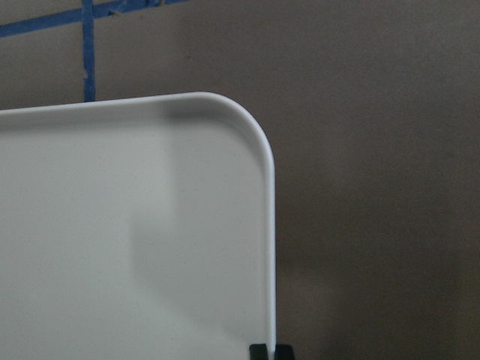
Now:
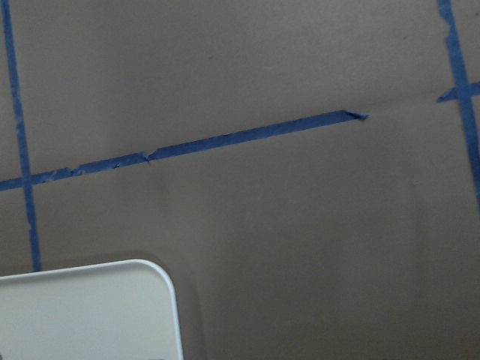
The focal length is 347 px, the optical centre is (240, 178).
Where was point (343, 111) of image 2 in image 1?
out of view
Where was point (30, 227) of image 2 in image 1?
[86, 75]
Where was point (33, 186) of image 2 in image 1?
[95, 20]
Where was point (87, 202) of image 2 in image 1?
[163, 43]
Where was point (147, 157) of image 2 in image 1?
out of view
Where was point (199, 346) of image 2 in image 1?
[298, 259]
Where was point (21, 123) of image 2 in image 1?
out of view
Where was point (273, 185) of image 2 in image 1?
[459, 26]
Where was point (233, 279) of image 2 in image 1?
[366, 169]
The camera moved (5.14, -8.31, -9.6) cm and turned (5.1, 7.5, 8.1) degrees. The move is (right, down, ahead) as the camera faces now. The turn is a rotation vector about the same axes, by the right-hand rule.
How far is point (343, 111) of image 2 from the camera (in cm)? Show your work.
Same point in image 1: out of view, so can't triangulate
Estimated depth ≈ 28.9 cm
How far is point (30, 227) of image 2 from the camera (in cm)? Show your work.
Same point in image 1: (86, 75)
Lens distortion: small
Corrected for the turn = (86, 75) rotated by (-5.1, -7.5, -8.1) degrees = (20, 129)
Parallax in y = 129 − 227 = -98 px
Pixels from centre = 129 − 178 = -49 px
Depth = (focal length × move down − pixels from centre × move ahead) ÷ parallax = (347 × (-8.31) − (-49) × (-9.6)) ÷ (-98) = (-2883.57 − 470.4) ÷ (-98) = -3353.97 ÷ (-98) = 34.2 cm
